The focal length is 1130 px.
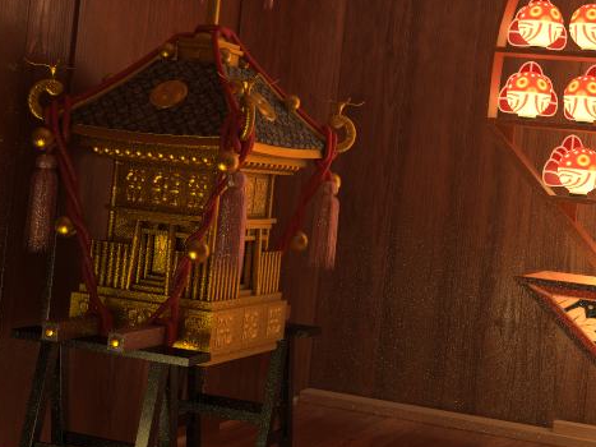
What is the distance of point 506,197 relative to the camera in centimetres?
405

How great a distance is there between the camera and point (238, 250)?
2508 millimetres

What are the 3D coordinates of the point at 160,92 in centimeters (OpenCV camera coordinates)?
(-32, -31, 271)

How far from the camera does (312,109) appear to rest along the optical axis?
4.14m

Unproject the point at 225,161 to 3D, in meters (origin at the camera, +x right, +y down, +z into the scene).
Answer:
(-0.15, -0.13, 2.48)

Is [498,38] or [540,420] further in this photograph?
[540,420]

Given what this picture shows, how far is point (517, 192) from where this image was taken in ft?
13.2

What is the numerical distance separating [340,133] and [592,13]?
130cm

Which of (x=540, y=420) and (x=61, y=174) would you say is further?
(x=540, y=420)

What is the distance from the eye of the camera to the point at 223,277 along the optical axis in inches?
98.5

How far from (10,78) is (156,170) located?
0.38m

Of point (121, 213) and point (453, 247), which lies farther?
point (453, 247)

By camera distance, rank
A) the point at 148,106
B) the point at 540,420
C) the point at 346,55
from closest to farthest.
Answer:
1. the point at 148,106
2. the point at 540,420
3. the point at 346,55

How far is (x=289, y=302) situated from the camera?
4150mm

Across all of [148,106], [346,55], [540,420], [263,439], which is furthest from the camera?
[346,55]

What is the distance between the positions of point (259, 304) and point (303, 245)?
250 mm

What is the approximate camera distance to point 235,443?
11.8ft

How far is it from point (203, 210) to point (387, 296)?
180 centimetres

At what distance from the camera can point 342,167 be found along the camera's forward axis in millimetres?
4323

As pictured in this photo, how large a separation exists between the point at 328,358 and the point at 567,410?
94 cm

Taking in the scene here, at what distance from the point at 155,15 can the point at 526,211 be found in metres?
1.57

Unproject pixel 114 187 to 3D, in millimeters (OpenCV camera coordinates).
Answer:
(-435, -89, 2787)

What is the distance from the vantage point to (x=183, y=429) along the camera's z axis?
3.57m
